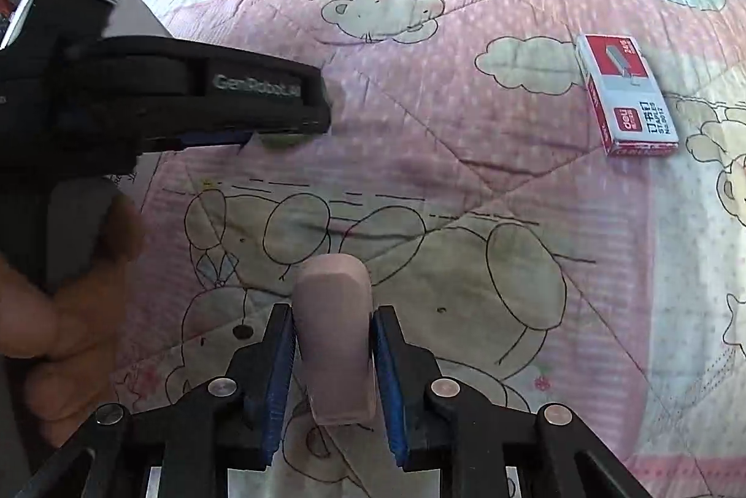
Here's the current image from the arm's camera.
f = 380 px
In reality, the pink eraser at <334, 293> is 2.2 centimeters wide.
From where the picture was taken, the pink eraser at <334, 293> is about 10.8 centimeters away.
